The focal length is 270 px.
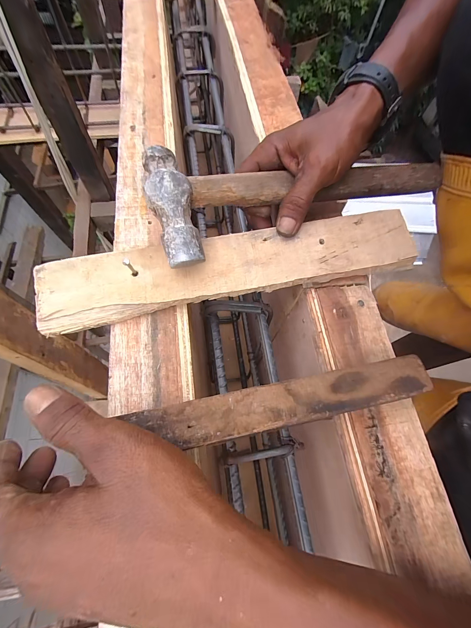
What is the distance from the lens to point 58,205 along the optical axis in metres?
2.35

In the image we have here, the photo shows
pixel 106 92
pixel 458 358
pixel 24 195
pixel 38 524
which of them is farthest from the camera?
pixel 24 195

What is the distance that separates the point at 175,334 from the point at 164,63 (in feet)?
1.40

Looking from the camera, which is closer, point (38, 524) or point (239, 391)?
point (38, 524)

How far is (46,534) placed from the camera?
11.3cm

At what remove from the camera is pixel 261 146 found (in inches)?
9.51

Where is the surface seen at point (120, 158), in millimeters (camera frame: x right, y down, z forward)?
(-137, -186, 324)

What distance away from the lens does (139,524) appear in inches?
4.44

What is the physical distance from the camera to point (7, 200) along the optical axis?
2.17 m

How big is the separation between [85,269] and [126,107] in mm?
272

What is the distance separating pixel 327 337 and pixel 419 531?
150 millimetres

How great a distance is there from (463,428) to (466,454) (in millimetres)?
25

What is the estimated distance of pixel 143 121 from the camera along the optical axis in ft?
1.16

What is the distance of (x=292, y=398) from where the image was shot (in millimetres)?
194

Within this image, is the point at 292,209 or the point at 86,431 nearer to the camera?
the point at 86,431

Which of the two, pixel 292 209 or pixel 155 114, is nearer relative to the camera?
pixel 292 209

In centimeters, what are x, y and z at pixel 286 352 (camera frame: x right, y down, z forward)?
(6.5, 4.9, 34.3)

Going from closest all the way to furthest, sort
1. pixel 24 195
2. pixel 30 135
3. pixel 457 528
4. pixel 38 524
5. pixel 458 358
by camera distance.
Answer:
pixel 38 524 → pixel 457 528 → pixel 458 358 → pixel 30 135 → pixel 24 195

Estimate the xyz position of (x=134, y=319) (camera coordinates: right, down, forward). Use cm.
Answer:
(-9.1, 0.5, 24.5)

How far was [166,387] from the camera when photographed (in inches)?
8.79

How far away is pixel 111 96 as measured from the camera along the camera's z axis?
1.08 meters

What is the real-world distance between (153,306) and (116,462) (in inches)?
5.32

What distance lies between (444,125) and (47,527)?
0.42m
